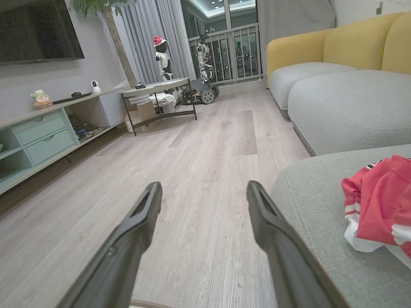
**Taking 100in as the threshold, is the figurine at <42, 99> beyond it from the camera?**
no

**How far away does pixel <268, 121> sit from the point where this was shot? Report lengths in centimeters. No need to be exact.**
approximately 190cm

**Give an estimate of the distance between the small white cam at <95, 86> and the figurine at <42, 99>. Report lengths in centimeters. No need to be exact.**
approximately 73cm

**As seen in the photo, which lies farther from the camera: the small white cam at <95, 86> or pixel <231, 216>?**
the small white cam at <95, 86>

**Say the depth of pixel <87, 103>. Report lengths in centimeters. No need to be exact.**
approximately 212cm

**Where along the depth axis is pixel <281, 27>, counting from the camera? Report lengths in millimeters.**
approximately 3129mm

